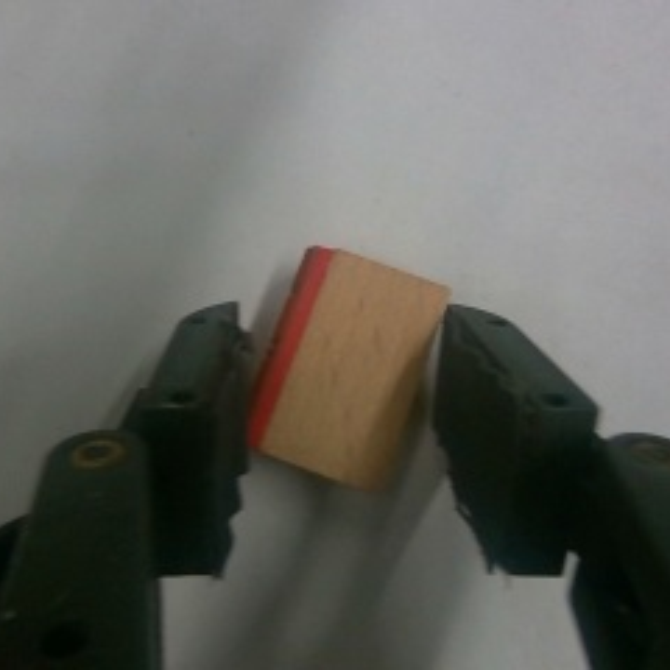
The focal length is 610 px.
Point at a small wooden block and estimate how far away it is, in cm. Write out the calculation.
Pixel: (355, 378)
Opposite edges: (312, 468), (376, 260)
Size in the image = √((376 − 312)² + (468 − 260)²) = 218 px
Physical size ≈ 3.5 cm
Depth = focal length × physical size ÷ size in the image = 610 × 3.5 ÷ 218 = 9.8 cm
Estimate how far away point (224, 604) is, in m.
0.104
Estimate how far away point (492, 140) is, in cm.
12.0
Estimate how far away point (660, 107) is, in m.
0.122
